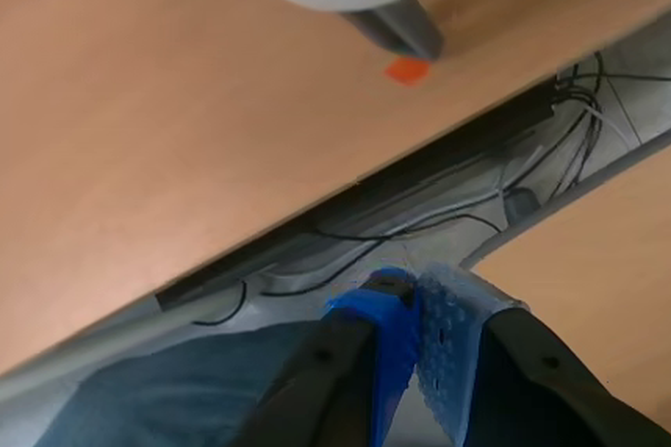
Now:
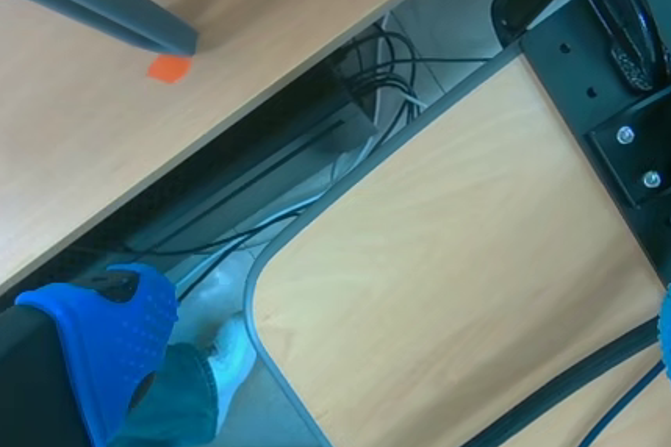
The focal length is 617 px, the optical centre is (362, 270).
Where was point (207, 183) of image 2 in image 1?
[402, 179]
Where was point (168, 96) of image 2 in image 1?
[403, 97]
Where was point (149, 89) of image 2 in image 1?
[386, 90]
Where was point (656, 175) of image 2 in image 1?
out of view
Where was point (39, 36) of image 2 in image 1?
[294, 33]
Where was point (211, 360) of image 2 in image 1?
hidden
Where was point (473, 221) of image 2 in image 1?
out of view
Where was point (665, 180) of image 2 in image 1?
out of view
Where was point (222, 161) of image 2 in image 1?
[421, 160]
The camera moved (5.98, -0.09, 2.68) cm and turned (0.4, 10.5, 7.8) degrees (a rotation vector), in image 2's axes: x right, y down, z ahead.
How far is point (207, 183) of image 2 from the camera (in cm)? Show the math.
In image 1: (402, 179)
Lens distortion: small
Without the rotation = (402, 179) rotated by (-0.4, -10.5, -7.8) degrees = (276, 186)
Disparity in x = 276 - 207 = 69 px
Pixels from centre = 276 - 362 = -86 px
Depth = (focal length × move right - pixels from centre × move ahead) / disparity = (617 × 5.98 - (-86) × 2.68) / 69 = (3689.66 - (-230.48)) / 69 = 3920.14 / 69 = 56.8 cm
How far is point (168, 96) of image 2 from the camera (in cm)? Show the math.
In image 1: (403, 97)
Lens distortion: small
Without the rotation = (403, 97) rotated by (-0.4, -10.5, -7.8) degrees = (266, 104)
Disparity in x = 266 - 168 = 98 px
Pixels from centre = 266 - 362 = -96 px
Depth = (focal length × move right - pixels from centre × move ahead) / disparity = (617 × 5.98 - (-96) × 2.68) / 98 = (3689.66 - (-257.28)) / 98 = 3946.94 / 98 = 40.3 cm
